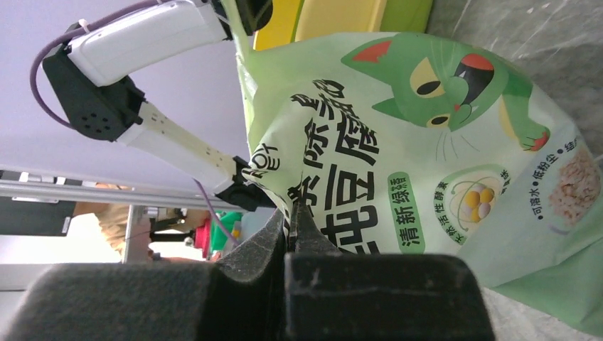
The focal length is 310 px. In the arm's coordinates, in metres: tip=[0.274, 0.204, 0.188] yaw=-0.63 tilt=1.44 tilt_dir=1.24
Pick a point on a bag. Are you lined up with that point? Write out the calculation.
Bag: at (407, 134)
Going straight down, the gripper lands at: (337, 212)
Gap right in the image: about 0.014 m
Gap up in the image: about 0.047 m
Image right, in the arm's axes = (cos(yaw), sin(yaw)) = (cos(-0.63), sin(-0.63)) = (0.808, -0.589)
Image up, in the arm's axes = (-sin(yaw), cos(yaw)) = (0.589, 0.808)
Move = gap right * image right + gap up * image up = 0.014 * (0.808, -0.589) + 0.047 * (0.589, 0.808) = (0.039, 0.030) m
New position = tip + move = (0.274, 0.204) + (0.039, 0.030) = (0.313, 0.234) m
Distance to move = sqrt(0.039^2 + 0.030^2) = 0.049 m
Lined up (within 0.02 m)? 0.049 >= 0.02, so no
